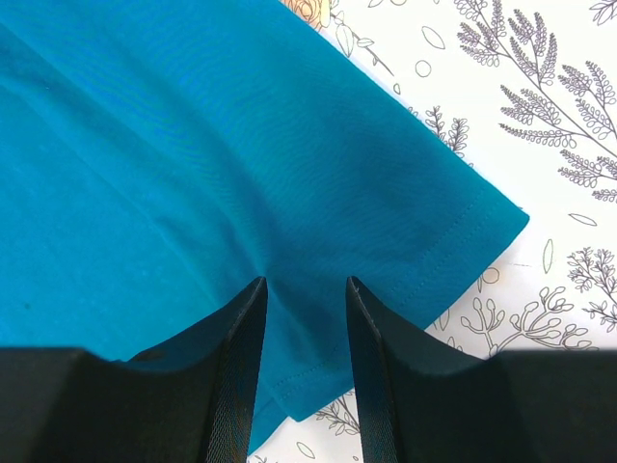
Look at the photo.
- What is the depth gap between the gripper fingertips and the teal-blue cloth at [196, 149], along the approach direction only? (Unit: cm) Roughly is fine. Spell it out.
- Five centimetres
- How much do the fingers need to go left or right to get in line with the teal-blue cloth? (Unit: cm) Roughly is fine. Spell it out.
- Left: five centimetres
